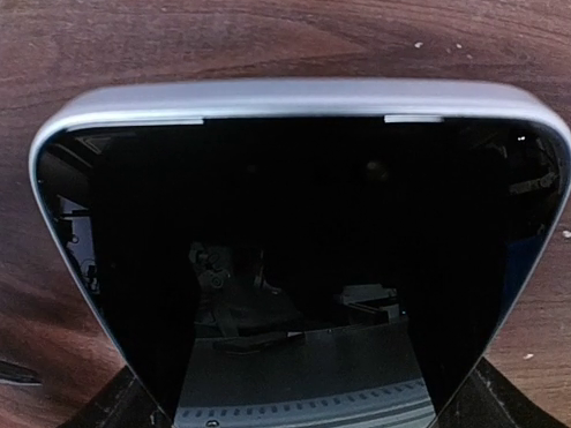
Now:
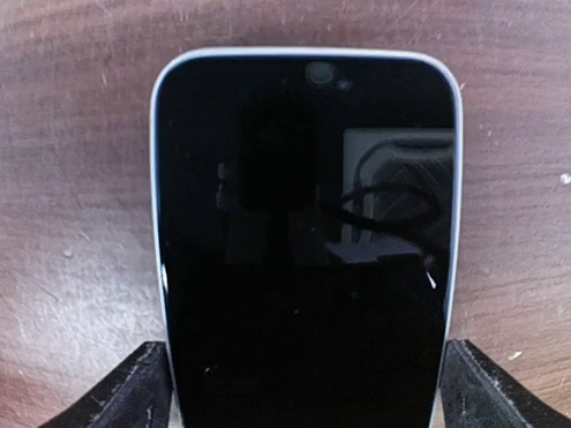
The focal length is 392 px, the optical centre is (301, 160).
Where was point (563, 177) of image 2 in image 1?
[565, 232]
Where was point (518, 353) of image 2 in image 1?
[531, 355]
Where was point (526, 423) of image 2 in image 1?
on the gripper
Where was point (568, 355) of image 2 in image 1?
[569, 364]
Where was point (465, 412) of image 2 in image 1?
on the gripper
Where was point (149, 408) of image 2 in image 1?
on the gripper
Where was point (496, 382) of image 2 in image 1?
on the gripper
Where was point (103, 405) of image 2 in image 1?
on the gripper
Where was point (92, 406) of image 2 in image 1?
on the gripper
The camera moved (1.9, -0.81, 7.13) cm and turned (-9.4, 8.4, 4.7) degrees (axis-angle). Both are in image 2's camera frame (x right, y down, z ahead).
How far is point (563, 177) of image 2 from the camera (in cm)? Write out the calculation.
In image 1: (565, 232)
Lens distortion: too large to triangulate
Estimated depth ≈ 11.3 cm
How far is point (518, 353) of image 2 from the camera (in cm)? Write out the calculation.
In image 1: (531, 355)
Lens distortion: too large to triangulate
Estimated depth ≈ 11.2 cm
